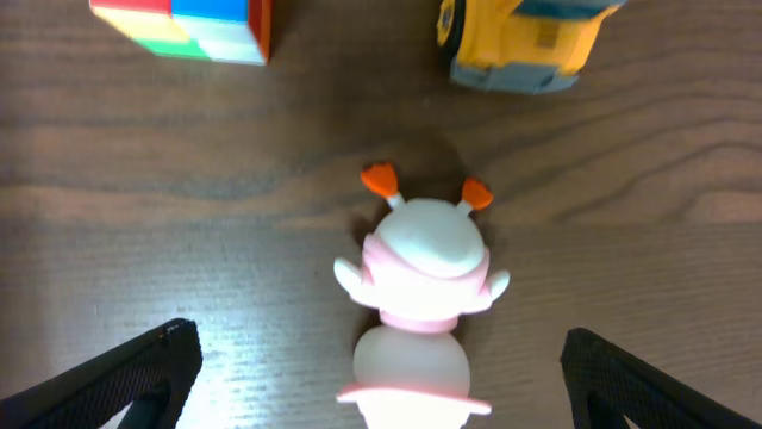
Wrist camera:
If a robot misplaced the pink toy at (423, 268) onto the colored cube at (192, 25)'s location, which direction in the image fixes it, left or right?
right

Which side of the yellow toy at (524, 42), left or right from the camera's view, can a gripper come in from sideways with no risk of bumping the colored cube at (192, 25)?
right

If the photo is rotated 90 degrees clockwise, which ends up farther right: the yellow toy at (524, 42) or the pink toy at (423, 268)?
the yellow toy

From the camera's view, which side of the gripper, right or left, is opposite the side the yellow toy at (524, 42) is on?
left

